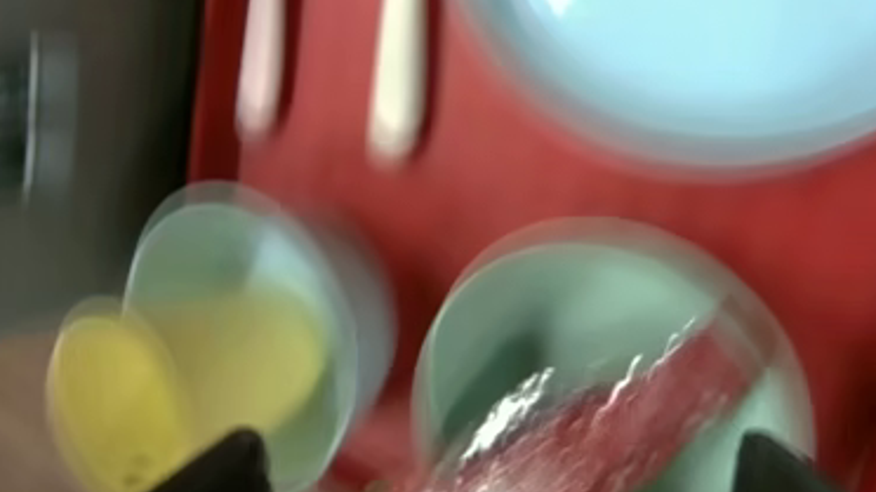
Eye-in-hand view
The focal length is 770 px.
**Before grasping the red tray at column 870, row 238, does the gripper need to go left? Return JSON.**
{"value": false}

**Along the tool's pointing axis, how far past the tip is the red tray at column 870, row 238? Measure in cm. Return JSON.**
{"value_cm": 13.2}

